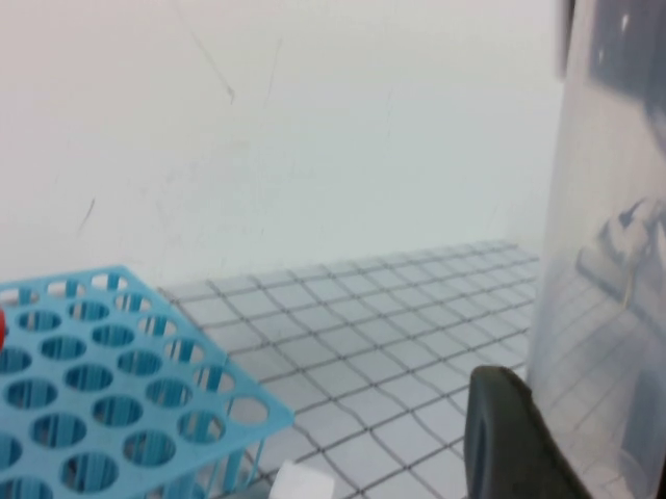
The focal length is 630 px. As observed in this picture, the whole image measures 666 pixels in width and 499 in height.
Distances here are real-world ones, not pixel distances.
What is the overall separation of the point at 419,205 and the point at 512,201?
0.736 feet

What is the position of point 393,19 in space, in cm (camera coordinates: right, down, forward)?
(5.8, -23.4, 62.9)

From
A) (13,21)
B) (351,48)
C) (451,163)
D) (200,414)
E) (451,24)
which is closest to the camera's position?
(200,414)

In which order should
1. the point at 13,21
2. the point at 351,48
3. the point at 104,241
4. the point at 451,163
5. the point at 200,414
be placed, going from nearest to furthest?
the point at 200,414, the point at 13,21, the point at 104,241, the point at 351,48, the point at 451,163

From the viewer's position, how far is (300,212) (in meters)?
0.65

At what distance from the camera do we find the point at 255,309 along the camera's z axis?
58.7 centimetres

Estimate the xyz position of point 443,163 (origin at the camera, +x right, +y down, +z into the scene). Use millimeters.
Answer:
(135, -115, 788)

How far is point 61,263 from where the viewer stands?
493 mm

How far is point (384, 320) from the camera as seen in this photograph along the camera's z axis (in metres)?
0.64

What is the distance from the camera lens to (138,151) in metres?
0.50

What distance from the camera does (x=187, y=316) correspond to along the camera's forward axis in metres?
0.54

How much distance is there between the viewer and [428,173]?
774 millimetres

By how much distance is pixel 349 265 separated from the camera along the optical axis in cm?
74.6

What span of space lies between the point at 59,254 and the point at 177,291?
0.12m

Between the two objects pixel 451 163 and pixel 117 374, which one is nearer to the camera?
pixel 117 374

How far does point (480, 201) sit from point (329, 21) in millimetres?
397

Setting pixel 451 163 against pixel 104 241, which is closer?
pixel 104 241

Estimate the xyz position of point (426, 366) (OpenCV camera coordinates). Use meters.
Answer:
(0.083, 0.101, 0.578)

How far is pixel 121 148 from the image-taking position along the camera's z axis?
1.602 ft

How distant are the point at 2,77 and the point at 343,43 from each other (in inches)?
11.88

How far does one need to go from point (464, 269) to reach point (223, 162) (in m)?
0.41

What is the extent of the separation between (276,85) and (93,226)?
0.20 m

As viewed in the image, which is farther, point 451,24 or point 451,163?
point 451,163
